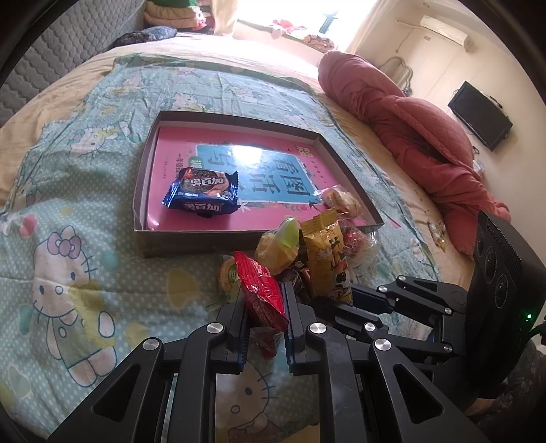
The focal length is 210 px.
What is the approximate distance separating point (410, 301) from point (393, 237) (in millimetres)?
220

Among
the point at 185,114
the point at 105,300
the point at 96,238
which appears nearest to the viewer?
the point at 105,300

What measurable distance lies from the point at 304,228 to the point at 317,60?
3.20m

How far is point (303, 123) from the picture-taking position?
45.5 centimetres

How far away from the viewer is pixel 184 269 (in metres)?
0.17

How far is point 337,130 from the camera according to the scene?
1.737 ft

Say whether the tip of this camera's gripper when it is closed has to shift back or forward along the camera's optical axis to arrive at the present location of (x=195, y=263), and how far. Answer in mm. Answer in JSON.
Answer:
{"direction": "forward", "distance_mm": 44}

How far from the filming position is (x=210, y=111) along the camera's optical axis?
340mm

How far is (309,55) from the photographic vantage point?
6.795 feet

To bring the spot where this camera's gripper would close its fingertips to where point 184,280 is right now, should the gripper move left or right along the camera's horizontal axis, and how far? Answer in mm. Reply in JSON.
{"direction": "left", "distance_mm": 70}

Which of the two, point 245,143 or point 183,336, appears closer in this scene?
point 183,336

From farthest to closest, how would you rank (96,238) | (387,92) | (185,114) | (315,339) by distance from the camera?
(387,92) > (185,114) > (96,238) > (315,339)

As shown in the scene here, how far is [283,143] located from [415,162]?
1.764 feet

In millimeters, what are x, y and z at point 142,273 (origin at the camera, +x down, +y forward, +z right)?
(32, 146, -102)

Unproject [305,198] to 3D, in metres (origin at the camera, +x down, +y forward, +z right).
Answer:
(-0.048, 0.281, 0.050)

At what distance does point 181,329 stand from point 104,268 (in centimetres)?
7.9

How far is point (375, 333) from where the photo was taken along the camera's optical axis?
108 millimetres

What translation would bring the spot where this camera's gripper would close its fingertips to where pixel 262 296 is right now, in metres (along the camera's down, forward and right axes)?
(-0.010, -0.051, -0.002)

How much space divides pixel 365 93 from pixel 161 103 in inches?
29.53

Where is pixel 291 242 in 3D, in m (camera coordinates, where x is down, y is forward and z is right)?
(0.007, 0.164, 0.018)

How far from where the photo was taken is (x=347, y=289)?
0.14 m

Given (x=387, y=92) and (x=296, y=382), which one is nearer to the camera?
(x=296, y=382)

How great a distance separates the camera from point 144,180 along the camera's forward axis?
18.5 centimetres

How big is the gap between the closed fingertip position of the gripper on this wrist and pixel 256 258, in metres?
0.04

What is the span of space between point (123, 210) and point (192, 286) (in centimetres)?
10.8

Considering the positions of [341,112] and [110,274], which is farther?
[341,112]

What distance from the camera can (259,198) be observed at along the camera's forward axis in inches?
9.71
